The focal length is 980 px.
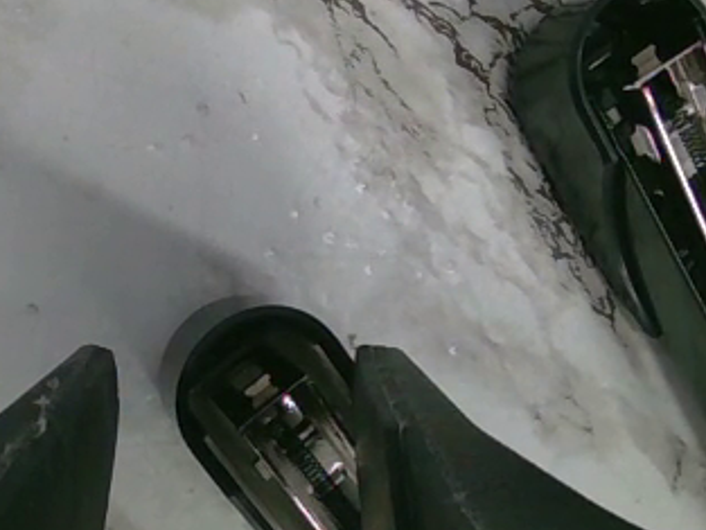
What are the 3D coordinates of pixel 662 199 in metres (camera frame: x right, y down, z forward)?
(0.049, -0.011, 0.159)

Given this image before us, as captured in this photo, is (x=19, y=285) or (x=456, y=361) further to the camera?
(x=456, y=361)

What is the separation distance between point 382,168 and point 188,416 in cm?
5.5

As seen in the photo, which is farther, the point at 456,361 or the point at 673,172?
the point at 456,361

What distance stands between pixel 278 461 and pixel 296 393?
0.46 inches

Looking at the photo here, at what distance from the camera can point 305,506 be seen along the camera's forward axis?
159mm

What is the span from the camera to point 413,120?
0.561 feet

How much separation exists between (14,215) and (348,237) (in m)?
0.06

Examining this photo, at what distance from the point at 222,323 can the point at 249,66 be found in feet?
0.14

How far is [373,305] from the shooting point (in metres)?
0.18

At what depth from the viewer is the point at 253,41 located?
0.16m

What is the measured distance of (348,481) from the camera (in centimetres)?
16.0

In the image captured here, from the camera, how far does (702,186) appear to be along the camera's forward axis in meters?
0.16

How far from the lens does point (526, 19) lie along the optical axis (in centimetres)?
17.3

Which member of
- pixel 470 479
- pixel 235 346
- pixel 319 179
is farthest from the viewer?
pixel 319 179

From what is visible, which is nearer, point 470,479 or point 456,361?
point 470,479

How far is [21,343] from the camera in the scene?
0.16m

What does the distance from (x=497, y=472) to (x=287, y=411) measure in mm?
62

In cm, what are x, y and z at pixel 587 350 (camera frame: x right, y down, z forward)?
(4.5, 1.7, 19.3)

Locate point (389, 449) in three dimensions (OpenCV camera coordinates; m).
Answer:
(0.004, 0.021, 0.113)

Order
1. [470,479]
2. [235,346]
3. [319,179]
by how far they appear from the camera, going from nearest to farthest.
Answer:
1. [470,479]
2. [235,346]
3. [319,179]

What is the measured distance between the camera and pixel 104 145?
0.16 meters

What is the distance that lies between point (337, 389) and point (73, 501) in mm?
51
